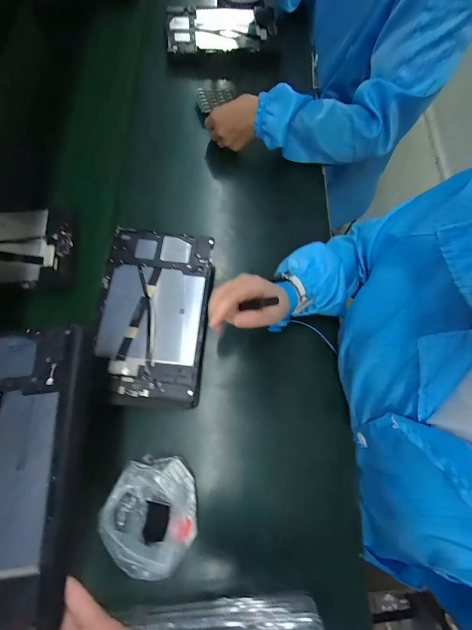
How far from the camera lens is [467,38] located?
0.382 metres

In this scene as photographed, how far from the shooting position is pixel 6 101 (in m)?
0.866

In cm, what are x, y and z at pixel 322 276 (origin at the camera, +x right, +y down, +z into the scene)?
(11.7, -5.2, 36.9)

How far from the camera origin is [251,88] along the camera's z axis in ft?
2.222

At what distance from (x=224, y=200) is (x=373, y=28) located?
0.342 m

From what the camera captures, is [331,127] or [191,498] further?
[331,127]

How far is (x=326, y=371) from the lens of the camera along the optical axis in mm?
413

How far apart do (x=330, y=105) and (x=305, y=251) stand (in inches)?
10.26

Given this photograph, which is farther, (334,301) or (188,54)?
(188,54)

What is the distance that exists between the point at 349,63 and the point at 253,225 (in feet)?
1.105

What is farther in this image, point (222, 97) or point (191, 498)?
point (222, 97)

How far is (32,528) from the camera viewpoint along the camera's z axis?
0.216m

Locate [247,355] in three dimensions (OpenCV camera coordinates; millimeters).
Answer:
(18, 63, 418)

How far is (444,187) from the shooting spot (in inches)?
10.01

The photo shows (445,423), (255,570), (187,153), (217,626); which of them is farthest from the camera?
(187,153)

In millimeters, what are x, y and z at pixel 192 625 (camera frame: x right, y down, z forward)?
(-49, 347, 306)

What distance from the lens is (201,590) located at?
13.92 inches

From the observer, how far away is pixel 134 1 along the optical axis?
0.670 m

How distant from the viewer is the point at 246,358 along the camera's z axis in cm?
41.8

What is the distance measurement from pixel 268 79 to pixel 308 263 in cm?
58.4

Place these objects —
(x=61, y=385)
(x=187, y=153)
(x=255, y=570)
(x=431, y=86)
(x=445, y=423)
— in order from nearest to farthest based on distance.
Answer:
(x=445, y=423) < (x=61, y=385) < (x=255, y=570) < (x=431, y=86) < (x=187, y=153)

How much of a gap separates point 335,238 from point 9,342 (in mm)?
433

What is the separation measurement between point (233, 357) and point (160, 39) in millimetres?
733
